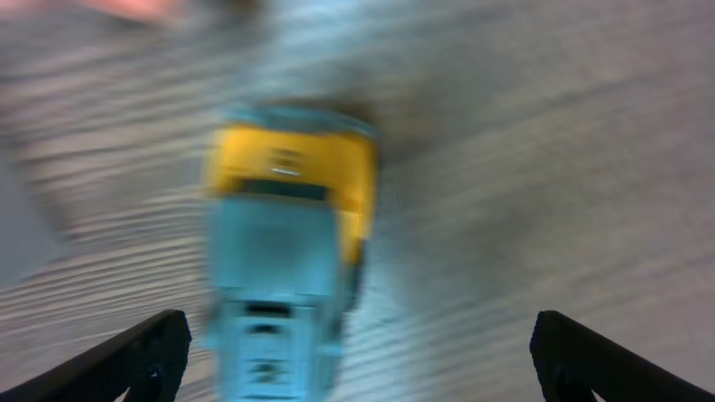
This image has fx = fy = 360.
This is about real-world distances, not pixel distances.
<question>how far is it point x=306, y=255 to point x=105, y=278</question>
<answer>5.4 inches.</answer>
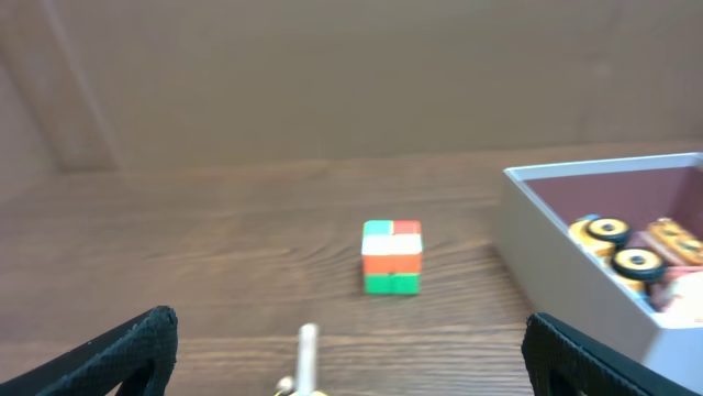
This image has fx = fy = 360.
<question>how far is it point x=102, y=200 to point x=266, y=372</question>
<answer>16.9 inches.</answer>
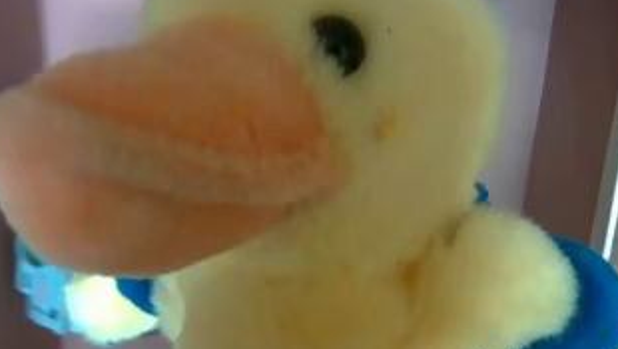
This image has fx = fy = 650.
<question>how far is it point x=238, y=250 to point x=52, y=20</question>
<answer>8.5 inches.</answer>
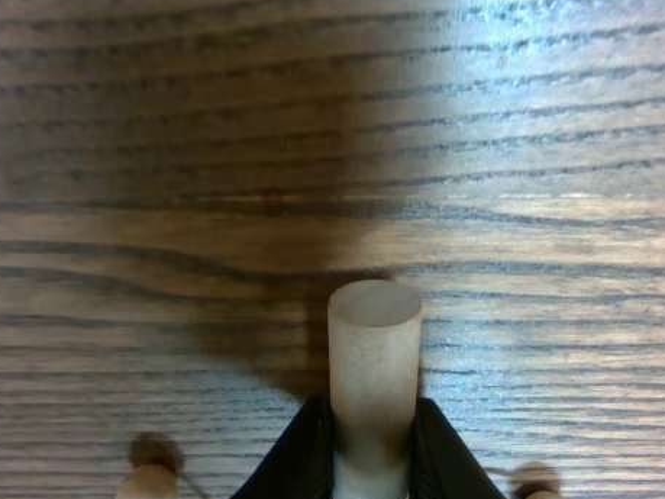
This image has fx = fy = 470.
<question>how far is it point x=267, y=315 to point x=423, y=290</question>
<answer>1.2 inches.</answer>
